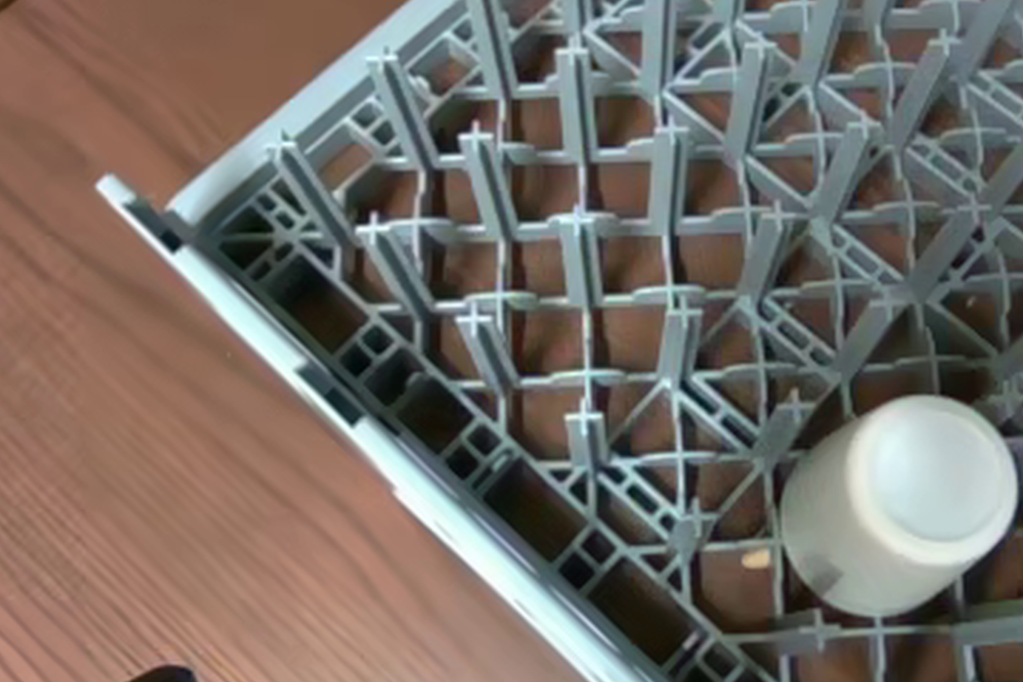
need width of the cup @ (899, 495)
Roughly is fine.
roughly 6 centimeters
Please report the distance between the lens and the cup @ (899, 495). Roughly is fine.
roughly 30 centimeters
